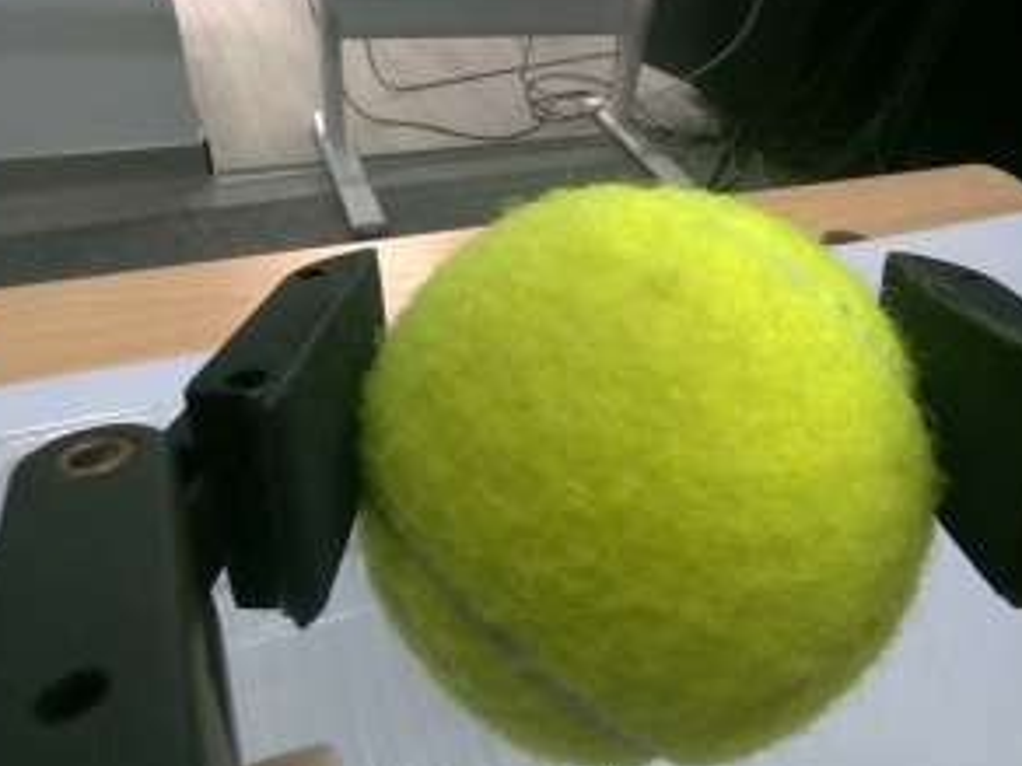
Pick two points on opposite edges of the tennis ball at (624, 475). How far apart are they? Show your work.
Actual size ≈ 6.9 cm
Edges: (365, 475), (939, 475)
Size in pixels = 939 − 365 = 574 px
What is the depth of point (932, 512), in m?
0.090
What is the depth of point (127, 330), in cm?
37.9
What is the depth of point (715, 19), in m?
1.958
